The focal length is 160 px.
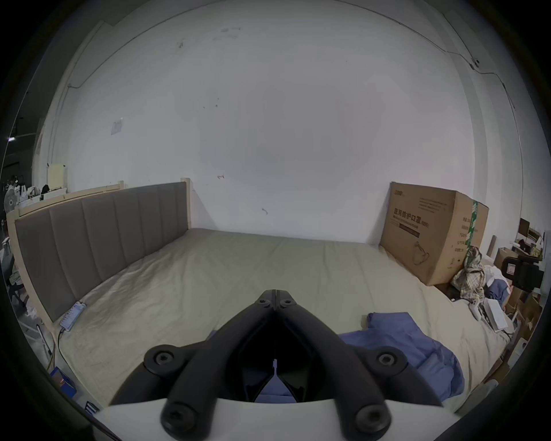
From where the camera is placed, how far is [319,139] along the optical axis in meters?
0.979

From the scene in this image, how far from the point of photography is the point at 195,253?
0.771 m

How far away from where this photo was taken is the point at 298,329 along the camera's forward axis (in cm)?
6.7

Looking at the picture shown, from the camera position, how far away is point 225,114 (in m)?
0.966

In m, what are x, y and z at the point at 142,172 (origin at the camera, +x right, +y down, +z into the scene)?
(-1.201, -0.432, 1.096)

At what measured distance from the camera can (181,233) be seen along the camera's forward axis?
1.024m

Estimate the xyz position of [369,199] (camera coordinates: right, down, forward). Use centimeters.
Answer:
(68.5, -15.6, 105.8)

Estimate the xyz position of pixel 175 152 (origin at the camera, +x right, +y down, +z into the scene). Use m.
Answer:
(-0.788, -0.542, 1.046)

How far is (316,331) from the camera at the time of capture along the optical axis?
0.204 feet

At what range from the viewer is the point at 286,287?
0.590 m

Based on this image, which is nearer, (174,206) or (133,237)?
(133,237)

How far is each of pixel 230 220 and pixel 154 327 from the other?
905 millimetres

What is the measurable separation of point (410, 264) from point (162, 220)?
1.491 metres

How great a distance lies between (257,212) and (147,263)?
767mm

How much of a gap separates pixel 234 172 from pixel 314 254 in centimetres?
75.6

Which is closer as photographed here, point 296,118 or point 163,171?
point 296,118

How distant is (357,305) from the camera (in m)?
0.488

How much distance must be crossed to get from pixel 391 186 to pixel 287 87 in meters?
1.044

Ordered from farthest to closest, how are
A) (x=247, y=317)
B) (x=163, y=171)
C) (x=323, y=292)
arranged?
(x=163, y=171) > (x=323, y=292) > (x=247, y=317)

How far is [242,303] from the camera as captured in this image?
0.485 m

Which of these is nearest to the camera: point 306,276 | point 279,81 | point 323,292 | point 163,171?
point 323,292

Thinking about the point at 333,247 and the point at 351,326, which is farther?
the point at 333,247

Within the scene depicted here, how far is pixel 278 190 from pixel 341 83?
3.114 feet
